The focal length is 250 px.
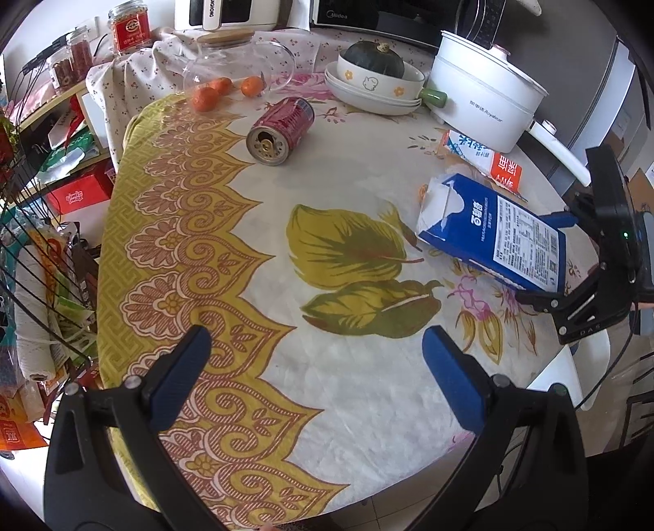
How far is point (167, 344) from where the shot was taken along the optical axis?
0.150 m

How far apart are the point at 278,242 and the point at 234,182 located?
8.7 cm

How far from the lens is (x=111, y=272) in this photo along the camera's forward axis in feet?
0.556

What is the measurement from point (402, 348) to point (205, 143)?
0.307 metres

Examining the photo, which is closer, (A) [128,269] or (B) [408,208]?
(A) [128,269]

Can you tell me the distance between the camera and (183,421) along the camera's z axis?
0.123m

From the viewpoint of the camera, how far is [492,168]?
0.846 feet

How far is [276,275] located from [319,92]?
0.358 metres

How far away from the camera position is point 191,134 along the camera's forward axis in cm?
27.9

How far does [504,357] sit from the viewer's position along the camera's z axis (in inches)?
6.60

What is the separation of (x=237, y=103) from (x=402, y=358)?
40.5 cm

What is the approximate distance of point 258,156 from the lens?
250 mm

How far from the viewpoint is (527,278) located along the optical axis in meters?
0.165

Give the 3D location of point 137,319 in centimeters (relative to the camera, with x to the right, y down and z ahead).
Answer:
(-13.9, 4.9, 15.4)

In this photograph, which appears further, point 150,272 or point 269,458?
point 150,272

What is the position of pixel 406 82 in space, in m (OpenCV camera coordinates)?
(0.136, -0.261, 0.292)

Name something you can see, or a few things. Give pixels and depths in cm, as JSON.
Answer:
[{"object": "table", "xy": [286, 228], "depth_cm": 21.4}, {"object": "red can", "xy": [282, 130], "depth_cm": 22.2}]

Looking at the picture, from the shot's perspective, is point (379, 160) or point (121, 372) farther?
point (379, 160)
